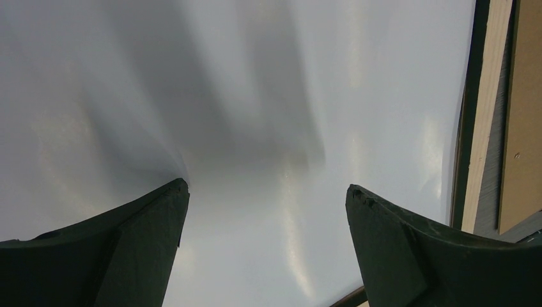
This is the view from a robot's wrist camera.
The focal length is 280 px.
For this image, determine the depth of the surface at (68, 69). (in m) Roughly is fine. It's about 0.11 metres away.
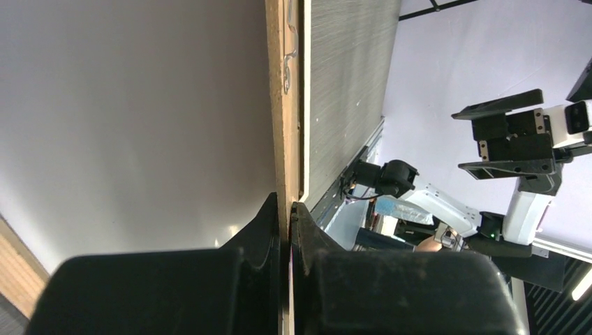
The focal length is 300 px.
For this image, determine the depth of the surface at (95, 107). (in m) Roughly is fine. It's about 0.18 metres away.
